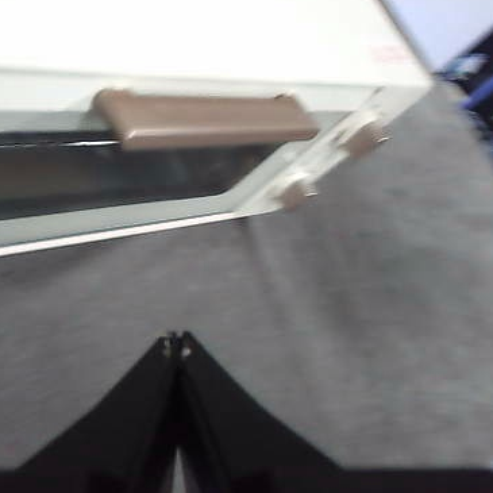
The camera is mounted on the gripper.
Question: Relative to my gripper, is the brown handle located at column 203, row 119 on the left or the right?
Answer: right

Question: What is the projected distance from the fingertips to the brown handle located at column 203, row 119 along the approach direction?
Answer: around 6.8 in

